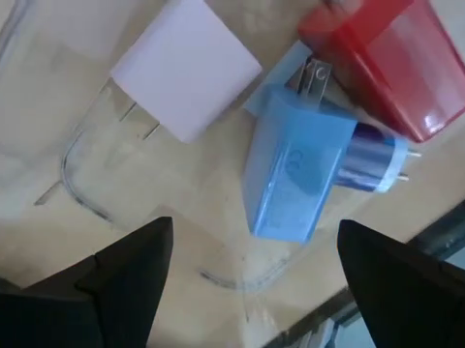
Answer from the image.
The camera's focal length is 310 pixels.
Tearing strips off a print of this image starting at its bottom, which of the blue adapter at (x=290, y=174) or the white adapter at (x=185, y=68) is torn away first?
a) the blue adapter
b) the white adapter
a)
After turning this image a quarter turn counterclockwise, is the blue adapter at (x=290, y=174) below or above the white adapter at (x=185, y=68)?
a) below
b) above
b)
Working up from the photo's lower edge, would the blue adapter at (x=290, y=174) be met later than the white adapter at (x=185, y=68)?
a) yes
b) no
b)
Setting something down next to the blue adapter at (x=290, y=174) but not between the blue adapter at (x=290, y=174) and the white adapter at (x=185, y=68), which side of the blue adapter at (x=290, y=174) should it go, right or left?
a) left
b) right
b)
